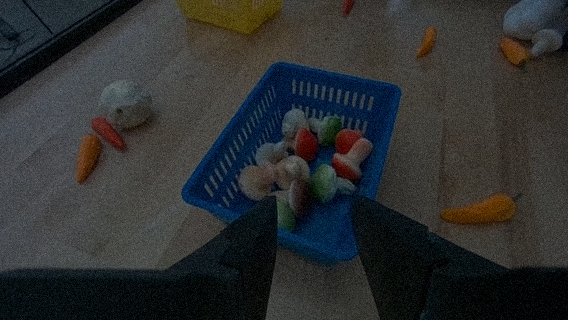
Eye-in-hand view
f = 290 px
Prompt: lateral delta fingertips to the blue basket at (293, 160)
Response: left 0.2 inches

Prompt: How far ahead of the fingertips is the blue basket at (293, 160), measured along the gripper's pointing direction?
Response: 4.8 inches

